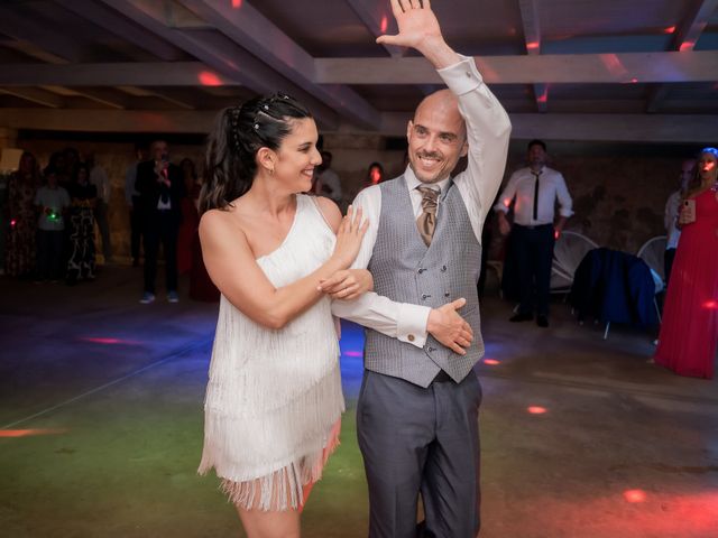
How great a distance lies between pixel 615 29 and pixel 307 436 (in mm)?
4930

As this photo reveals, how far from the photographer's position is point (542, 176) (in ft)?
19.2

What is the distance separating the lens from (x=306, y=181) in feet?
4.87

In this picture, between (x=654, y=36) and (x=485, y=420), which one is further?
(x=654, y=36)

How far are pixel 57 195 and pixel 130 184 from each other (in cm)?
103

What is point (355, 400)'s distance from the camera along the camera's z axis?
12.0ft

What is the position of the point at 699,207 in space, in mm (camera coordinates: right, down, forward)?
(2256, -405, 4297)

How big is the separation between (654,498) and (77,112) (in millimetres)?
9820

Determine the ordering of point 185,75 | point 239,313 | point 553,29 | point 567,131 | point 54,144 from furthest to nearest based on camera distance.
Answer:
point 54,144
point 567,131
point 185,75
point 553,29
point 239,313

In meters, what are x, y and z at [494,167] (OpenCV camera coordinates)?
(0.31, -0.24, 1.51)

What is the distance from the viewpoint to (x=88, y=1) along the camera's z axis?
5.06m

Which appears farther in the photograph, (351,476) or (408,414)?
(351,476)

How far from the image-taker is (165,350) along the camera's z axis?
14.9 ft

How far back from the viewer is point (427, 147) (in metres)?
1.49

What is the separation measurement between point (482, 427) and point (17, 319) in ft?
13.2

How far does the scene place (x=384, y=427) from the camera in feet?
4.90

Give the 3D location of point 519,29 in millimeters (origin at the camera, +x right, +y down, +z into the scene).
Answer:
(1326, -1973, 5344)

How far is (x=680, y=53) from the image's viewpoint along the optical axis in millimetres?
5328

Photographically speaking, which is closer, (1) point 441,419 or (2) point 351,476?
(1) point 441,419

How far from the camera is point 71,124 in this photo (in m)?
10.0

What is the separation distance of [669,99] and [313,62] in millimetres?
4256

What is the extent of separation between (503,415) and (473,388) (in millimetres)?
2036

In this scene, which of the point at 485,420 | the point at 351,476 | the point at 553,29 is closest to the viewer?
the point at 351,476
